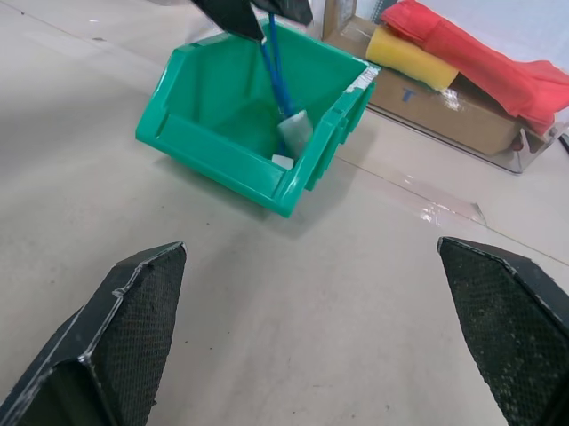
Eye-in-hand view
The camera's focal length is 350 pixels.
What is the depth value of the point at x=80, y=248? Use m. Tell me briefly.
The estimated depth of the point at x=80, y=248 from the camera is 0.197 metres.
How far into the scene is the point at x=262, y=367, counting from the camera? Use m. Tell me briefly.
The distance between the lens and the point at x=262, y=367 is 0.173 metres.
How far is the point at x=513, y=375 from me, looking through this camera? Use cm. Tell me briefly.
The range from the camera to the point at x=513, y=375 is 6.9 centimetres.
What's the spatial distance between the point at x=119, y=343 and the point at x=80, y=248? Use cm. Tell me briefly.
Measured point to point, the point at x=119, y=343 and the point at x=80, y=248 are 15.6 centimetres apart.
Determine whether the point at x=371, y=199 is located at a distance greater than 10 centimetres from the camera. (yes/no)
Yes
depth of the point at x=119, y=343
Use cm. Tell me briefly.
In this image, the depth of the point at x=119, y=343 is roughly 6.4 centimetres.
